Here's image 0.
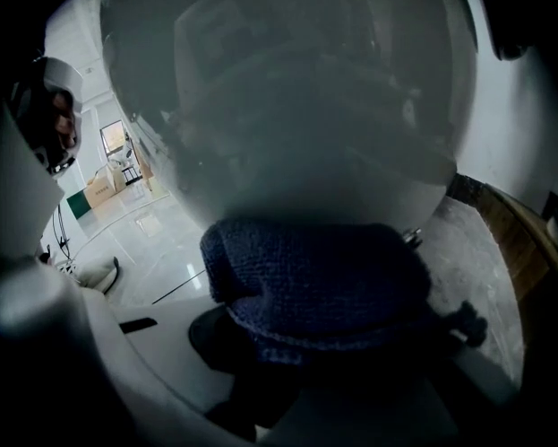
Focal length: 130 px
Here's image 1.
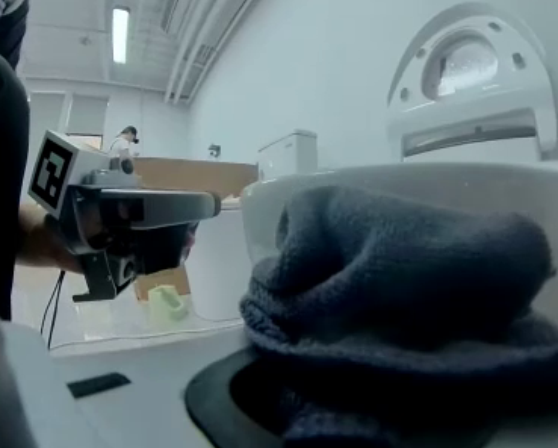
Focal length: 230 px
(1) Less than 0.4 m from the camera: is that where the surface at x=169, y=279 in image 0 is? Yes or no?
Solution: yes
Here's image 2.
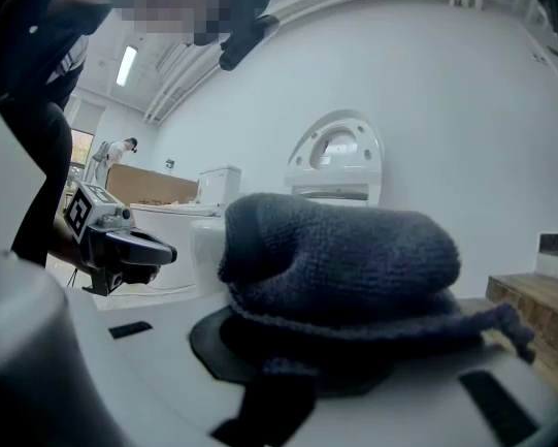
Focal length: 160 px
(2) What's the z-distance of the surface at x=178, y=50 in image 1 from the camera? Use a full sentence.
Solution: Looking through the camera, the surface at x=178, y=50 in image 1 is about 2.602 m away.
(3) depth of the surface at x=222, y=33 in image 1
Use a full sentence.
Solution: The picture puts the surface at x=222, y=33 in image 1 at a depth of 2.338 m.
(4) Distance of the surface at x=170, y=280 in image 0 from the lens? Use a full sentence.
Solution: Seen from the camera, the surface at x=170, y=280 in image 0 lies at a depth of 0.196 m.
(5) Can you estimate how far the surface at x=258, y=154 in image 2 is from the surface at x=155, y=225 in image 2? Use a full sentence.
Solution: Measured in 3D, the distance from the surface at x=155, y=225 in image 2 to the surface at x=258, y=154 in image 2 is 0.769 m.
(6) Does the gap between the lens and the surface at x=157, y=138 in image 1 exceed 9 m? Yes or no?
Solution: no
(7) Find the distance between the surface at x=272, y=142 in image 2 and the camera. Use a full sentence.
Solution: The scene depth at the surface at x=272, y=142 in image 2 is 0.975 m.
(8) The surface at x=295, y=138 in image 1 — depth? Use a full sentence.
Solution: The camera sees the surface at x=295, y=138 in image 1 at a depth of 0.886 m.
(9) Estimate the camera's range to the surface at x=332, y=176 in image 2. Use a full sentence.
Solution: The distance from the camera to the surface at x=332, y=176 in image 2 is 0.527 m.
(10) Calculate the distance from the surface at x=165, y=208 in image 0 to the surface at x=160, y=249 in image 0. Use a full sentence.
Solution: In the real scene, the surface at x=165, y=208 in image 0 and the surface at x=160, y=249 in image 0 are separated by 0.291 m, point to point.
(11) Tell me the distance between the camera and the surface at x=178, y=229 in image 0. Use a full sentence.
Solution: Looking through the camera, the surface at x=178, y=229 in image 0 is about 0.310 m away.
